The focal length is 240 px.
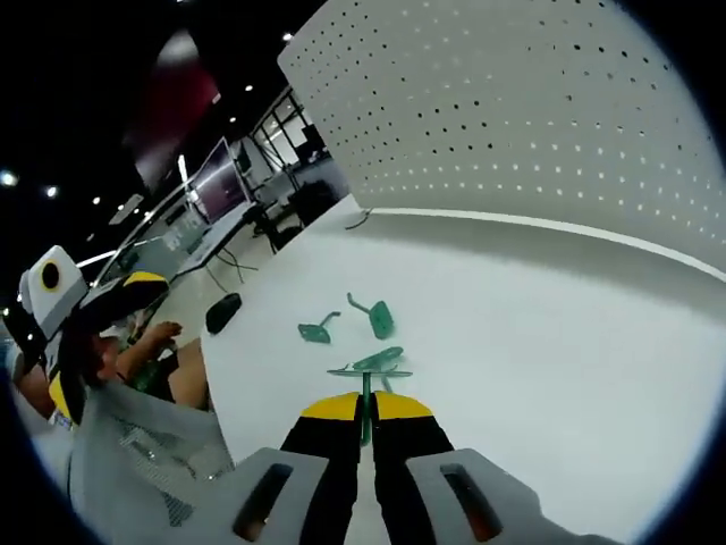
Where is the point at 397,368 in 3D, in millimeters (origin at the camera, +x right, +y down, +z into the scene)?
(26, 75, 194)

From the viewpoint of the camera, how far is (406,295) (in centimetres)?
25.4

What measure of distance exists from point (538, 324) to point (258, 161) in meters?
6.314

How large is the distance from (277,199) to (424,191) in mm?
4872

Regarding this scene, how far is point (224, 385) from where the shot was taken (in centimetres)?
27.2

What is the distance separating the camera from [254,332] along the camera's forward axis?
33.6 centimetres

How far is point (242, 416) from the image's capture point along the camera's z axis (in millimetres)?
218

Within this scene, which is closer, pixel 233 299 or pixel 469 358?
pixel 469 358

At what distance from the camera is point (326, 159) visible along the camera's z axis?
2205mm

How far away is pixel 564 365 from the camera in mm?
122

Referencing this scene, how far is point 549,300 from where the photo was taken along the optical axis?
6.51 inches

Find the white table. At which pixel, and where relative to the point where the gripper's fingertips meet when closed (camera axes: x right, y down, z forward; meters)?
(545, 341), offset (0.127, -0.008, 0.017)

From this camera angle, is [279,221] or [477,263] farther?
[279,221]

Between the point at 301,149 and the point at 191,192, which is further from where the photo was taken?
the point at 191,192

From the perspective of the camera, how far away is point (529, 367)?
0.138m

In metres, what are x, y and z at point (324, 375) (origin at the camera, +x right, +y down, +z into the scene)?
(-0.041, 0.093, 0.220)

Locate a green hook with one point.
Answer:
[369, 366]

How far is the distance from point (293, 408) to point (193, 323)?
3.550 metres

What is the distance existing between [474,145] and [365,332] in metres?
0.242
